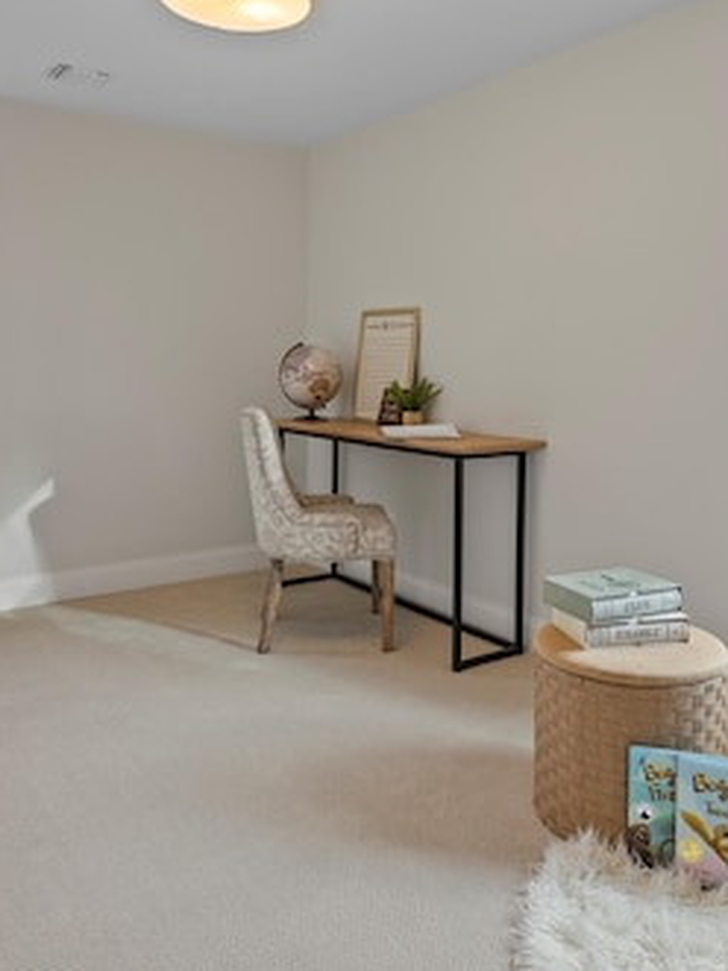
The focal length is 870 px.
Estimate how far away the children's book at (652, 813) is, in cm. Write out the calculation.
Edge pixels: (654, 746), (649, 866)
Real size ≈ 26.3 cm
Size in pixels = sqrt((654 - 649)^2 + (866 - 746)^2) = 120 px
Distance = focal length * real size / size in pixels = 870 * 26.3 / 120 = 190.7 cm
